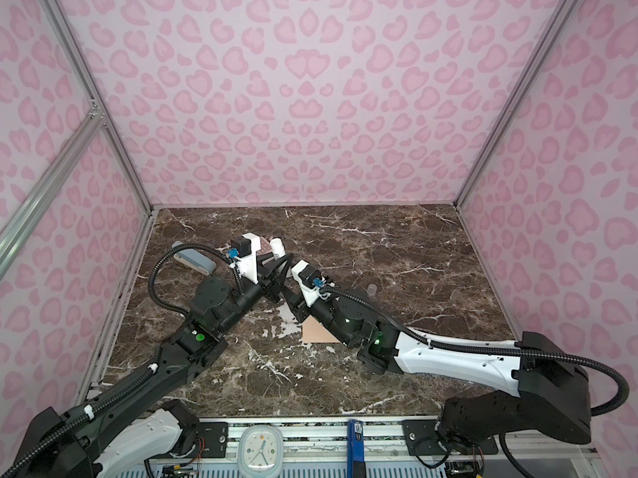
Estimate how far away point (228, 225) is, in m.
1.182
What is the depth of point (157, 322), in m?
0.938
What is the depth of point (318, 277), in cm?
58.8
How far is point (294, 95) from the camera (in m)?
0.954
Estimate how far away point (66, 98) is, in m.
0.836
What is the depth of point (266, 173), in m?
1.161
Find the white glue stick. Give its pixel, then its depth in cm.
(278, 249), 66.4 cm
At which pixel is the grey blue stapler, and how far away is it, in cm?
(195, 259), 102.7 cm
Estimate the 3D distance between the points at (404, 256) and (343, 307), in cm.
60.8
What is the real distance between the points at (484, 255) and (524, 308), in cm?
22.8
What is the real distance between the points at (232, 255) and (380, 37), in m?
0.693
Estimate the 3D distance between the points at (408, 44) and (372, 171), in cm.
41.2
